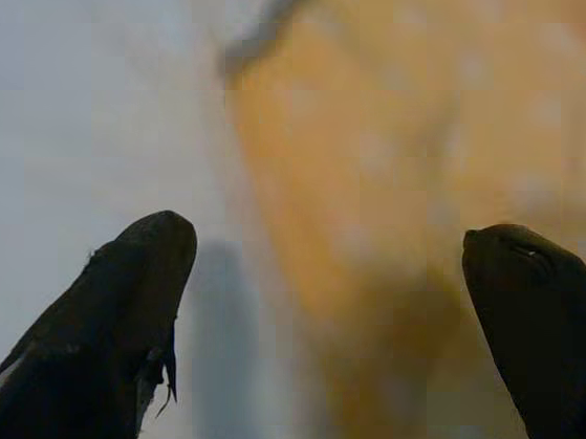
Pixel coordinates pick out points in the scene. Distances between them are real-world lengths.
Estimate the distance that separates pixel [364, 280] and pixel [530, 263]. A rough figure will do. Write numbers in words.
Fifty-nine millimetres
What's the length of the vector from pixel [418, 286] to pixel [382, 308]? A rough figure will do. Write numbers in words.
Thirteen millimetres
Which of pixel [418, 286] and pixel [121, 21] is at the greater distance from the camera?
Pixel [121, 21]
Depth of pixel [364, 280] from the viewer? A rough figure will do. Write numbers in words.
One hundred thirty-one millimetres
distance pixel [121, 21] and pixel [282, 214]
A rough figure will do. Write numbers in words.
One hundred seventeen millimetres
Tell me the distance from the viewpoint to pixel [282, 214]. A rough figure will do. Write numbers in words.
One hundred forty-one millimetres
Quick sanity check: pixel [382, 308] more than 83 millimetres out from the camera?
Yes
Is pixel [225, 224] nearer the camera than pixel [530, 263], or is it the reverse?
Pixel [530, 263]
